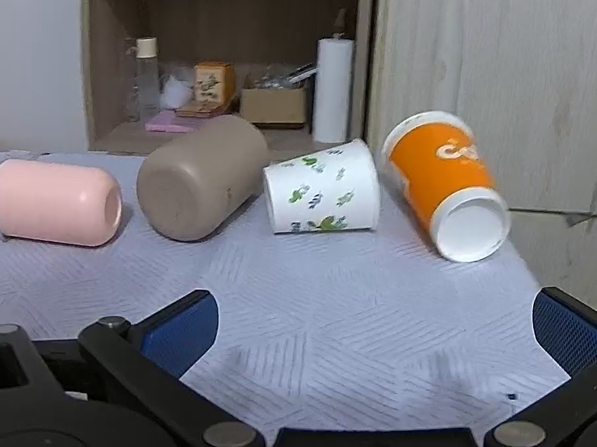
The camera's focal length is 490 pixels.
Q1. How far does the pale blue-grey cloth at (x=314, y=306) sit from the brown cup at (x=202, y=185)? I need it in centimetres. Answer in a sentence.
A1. The vector from the brown cup at (x=202, y=185) to the pale blue-grey cloth at (x=314, y=306) has a length of 11.5 centimetres.

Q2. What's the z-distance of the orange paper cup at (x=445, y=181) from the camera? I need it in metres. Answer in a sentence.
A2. The orange paper cup at (x=445, y=181) is at a depth of 0.368 metres.

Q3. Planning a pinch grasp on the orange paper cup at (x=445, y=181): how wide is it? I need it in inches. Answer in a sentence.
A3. A grasp on the orange paper cup at (x=445, y=181) requires a jaw opening of about 2.8 inches.

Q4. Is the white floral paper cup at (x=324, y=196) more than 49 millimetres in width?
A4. yes

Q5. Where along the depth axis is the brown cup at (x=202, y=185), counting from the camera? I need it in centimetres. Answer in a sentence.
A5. The brown cup at (x=202, y=185) appears at a camera distance of 32.8 centimetres.

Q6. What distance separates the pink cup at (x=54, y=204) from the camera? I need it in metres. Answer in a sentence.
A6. The pink cup at (x=54, y=204) appears at a camera distance of 0.302 metres.

